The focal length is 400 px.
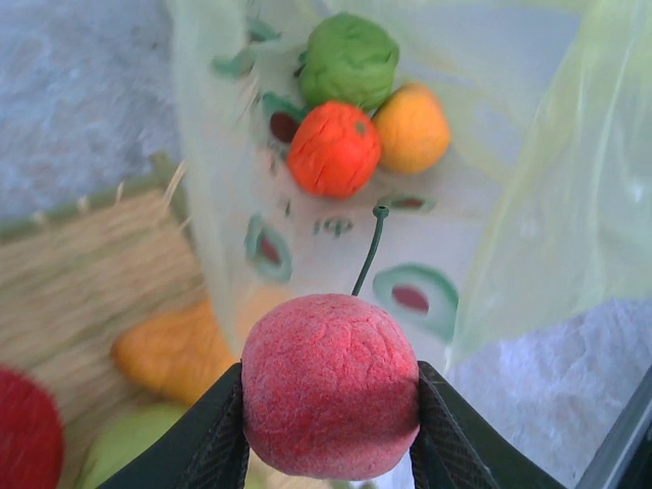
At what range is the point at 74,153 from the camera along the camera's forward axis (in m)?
0.221

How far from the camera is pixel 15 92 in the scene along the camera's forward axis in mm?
217

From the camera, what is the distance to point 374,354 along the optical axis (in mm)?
81

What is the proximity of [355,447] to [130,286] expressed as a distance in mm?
165

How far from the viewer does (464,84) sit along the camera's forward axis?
0.425 metres

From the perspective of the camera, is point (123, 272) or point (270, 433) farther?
point (123, 272)

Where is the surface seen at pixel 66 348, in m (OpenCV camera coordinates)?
(-0.120, 0.048, 0.184)

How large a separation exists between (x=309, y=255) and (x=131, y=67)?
0.167 meters

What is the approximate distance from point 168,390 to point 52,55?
20.9 cm

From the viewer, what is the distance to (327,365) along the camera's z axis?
0.078 meters

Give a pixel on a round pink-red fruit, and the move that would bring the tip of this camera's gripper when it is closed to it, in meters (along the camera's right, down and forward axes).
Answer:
(328, 392), offset (-0.001, -0.005, -0.019)

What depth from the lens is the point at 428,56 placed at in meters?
0.412

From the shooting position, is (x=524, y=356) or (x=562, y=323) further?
(x=562, y=323)

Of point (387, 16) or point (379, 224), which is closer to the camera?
point (379, 224)

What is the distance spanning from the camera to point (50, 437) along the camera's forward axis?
0.139 meters

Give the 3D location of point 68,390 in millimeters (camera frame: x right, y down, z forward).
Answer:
(-116, 65, 179)

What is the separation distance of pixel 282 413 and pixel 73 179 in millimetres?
202

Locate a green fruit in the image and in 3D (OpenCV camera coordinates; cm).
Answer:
(348, 59), at (1.6, -12.6, 26.9)

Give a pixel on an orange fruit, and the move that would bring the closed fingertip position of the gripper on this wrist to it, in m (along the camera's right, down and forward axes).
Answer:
(173,351), offset (-0.064, 0.011, 0.070)

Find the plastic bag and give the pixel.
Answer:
(530, 194)

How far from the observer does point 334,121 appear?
0.255m
